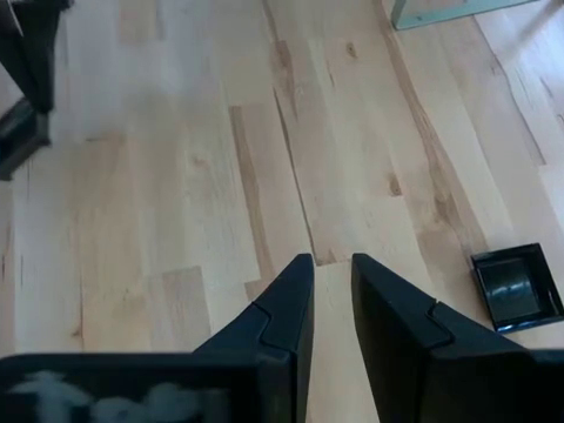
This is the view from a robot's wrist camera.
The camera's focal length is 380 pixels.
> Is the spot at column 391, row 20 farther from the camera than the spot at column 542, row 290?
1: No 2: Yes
2
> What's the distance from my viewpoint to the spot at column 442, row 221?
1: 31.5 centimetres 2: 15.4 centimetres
1
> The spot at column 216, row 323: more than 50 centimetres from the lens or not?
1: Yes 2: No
2
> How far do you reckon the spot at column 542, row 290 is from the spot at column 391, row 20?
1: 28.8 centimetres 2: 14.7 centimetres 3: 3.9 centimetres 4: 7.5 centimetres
1
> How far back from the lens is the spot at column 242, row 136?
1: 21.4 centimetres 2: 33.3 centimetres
2
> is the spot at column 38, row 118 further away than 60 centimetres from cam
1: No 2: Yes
1
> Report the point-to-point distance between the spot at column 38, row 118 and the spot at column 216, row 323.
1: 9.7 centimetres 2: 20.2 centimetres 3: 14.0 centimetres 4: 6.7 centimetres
2
